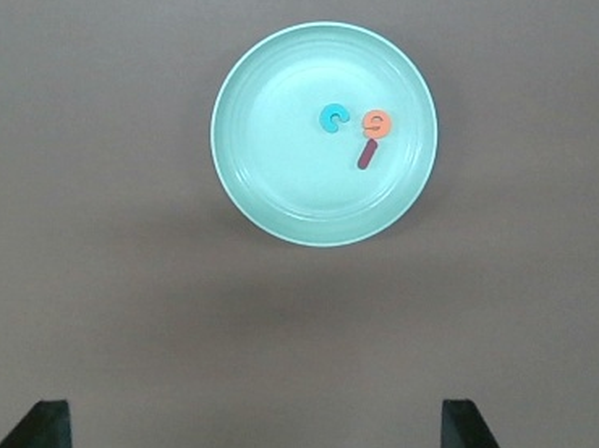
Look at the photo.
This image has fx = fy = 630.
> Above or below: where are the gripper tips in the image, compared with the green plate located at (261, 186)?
Below.
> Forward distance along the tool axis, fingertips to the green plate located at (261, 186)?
~0.408 m.
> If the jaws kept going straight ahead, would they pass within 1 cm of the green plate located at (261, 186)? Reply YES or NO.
NO.
